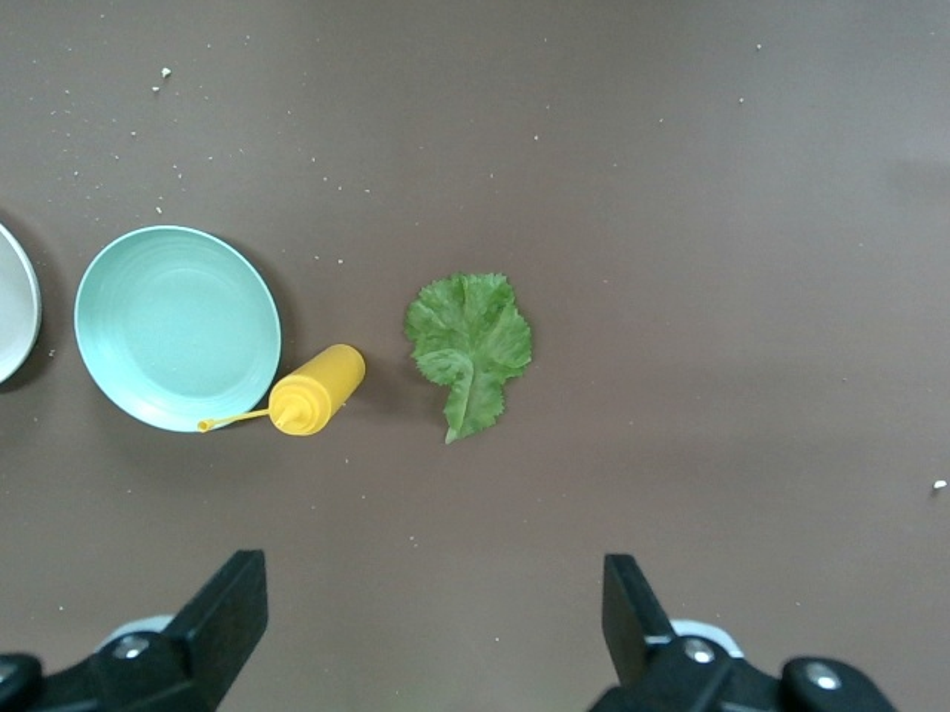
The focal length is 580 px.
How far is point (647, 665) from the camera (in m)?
0.111
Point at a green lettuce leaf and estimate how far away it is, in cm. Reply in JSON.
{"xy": [466, 330], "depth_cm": 54.7}
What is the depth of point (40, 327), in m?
0.567
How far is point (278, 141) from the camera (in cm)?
52.6
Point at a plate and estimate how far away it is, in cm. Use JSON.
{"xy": [175, 312], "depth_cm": 55.5}
